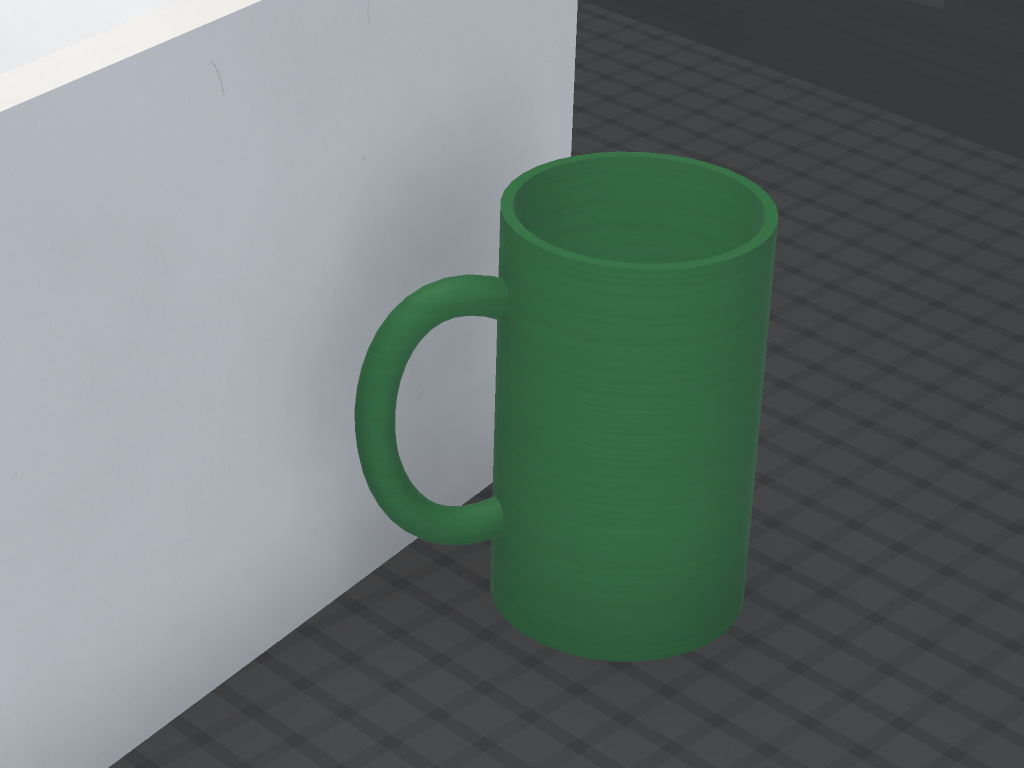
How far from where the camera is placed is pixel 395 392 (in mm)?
572

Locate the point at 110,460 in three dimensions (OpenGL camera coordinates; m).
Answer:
(-0.088, -0.017, -0.519)

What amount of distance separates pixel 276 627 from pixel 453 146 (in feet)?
0.423

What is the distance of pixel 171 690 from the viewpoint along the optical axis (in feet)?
1.854

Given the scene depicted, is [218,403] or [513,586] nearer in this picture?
[218,403]

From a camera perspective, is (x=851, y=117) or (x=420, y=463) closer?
(x=420, y=463)

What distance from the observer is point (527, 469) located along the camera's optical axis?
581 millimetres

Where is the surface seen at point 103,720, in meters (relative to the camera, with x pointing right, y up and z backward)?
(-0.094, -0.077, -0.546)

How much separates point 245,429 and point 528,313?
0.072 m

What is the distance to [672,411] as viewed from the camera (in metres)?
0.561

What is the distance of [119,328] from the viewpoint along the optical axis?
1.667 ft

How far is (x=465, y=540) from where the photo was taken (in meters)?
0.598

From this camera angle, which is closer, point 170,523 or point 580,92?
point 170,523

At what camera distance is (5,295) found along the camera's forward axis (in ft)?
1.557

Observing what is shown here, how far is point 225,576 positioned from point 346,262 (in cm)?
8.1

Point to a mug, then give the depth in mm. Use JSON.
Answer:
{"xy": [605, 402], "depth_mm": 559}

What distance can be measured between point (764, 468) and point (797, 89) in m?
0.291

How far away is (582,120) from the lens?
35.35 inches
